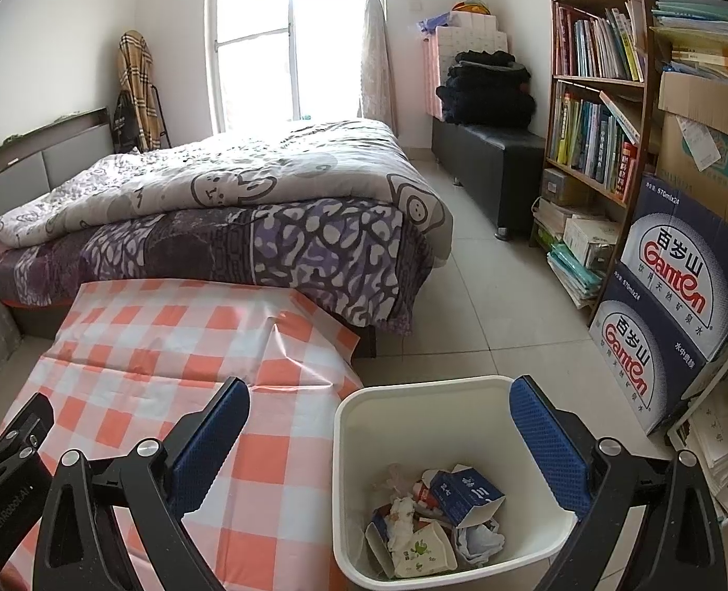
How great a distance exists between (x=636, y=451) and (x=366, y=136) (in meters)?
1.219

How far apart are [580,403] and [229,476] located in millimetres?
696

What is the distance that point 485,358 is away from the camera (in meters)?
0.719

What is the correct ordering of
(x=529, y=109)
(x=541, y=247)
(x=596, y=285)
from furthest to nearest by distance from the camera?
1. (x=529, y=109)
2. (x=541, y=247)
3. (x=596, y=285)

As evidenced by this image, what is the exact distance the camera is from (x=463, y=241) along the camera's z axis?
3.941 ft

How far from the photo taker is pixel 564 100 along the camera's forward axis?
0.754 meters

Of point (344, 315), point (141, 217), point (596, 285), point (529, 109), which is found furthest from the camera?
point (529, 109)

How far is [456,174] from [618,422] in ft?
4.979

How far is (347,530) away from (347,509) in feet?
0.097

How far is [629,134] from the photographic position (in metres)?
0.497

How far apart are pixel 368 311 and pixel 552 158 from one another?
88.8 cm

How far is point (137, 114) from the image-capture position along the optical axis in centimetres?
173.5

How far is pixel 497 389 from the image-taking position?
34.9cm

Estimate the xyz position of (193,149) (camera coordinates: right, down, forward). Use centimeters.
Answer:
(-90.9, -75.9, 139.7)

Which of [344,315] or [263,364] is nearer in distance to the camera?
[263,364]

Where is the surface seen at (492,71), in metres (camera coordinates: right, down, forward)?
(0.658, -1.179, 1.288)

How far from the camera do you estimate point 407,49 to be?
1.844 meters

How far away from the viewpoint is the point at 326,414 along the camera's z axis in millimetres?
333

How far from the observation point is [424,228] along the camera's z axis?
0.623 m

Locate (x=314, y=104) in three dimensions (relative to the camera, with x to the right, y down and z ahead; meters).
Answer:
(-0.415, -1.518, 2.224)

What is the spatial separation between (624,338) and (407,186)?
2.039ft

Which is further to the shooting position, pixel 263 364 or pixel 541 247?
pixel 541 247

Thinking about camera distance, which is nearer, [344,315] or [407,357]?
[344,315]
